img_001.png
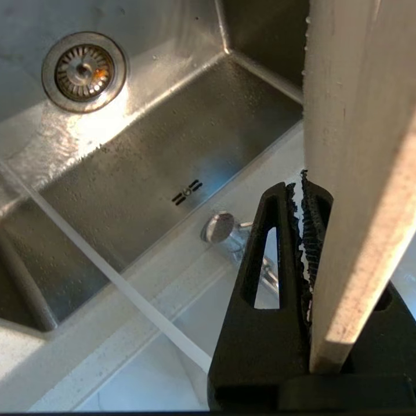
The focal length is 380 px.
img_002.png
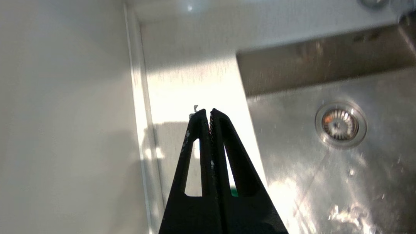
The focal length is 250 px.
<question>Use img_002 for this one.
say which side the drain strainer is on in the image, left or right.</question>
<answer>right</answer>
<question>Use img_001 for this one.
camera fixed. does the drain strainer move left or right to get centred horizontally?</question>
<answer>right</answer>
